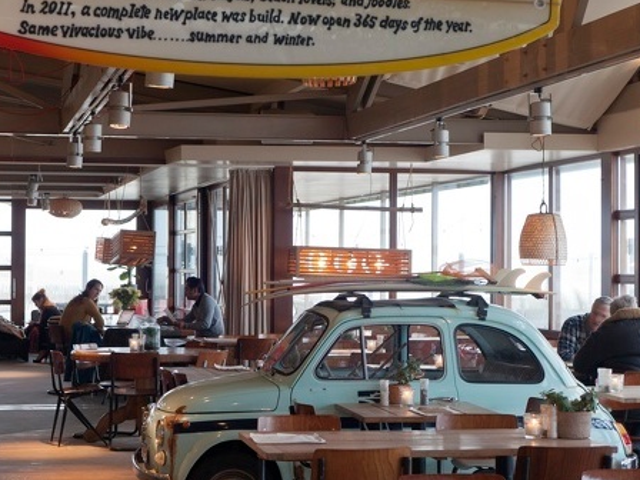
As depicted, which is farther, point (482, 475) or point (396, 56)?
point (482, 475)

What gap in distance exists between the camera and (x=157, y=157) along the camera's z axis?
16.1m

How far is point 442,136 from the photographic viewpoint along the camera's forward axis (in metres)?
10.4

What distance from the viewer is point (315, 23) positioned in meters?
3.51

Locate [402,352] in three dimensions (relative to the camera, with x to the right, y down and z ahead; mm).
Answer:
(523, 715, 8061)

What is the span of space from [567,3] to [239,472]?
3.47 metres

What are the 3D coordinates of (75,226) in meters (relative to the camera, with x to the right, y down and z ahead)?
(-5.65, -0.31, 28.85)

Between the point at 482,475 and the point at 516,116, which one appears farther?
the point at 516,116

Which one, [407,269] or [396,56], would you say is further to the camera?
[407,269]

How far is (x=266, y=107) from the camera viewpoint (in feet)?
49.0

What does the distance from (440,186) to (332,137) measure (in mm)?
4397

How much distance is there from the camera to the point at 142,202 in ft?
73.8

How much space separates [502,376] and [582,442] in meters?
1.63

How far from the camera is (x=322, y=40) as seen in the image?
11.6 feet

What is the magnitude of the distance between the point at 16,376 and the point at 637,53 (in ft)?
45.0

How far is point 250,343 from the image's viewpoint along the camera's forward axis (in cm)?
1277

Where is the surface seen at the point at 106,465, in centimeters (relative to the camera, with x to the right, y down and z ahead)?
(-181, 190, 1058)

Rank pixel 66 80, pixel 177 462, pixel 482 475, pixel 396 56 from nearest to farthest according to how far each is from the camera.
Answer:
pixel 396 56 < pixel 482 475 < pixel 177 462 < pixel 66 80

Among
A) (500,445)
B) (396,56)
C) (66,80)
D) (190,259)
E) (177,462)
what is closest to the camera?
(396,56)

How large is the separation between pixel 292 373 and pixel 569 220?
7.06m

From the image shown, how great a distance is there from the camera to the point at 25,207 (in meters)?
27.9

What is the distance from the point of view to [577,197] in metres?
14.1

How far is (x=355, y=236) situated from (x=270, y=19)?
42.7 ft
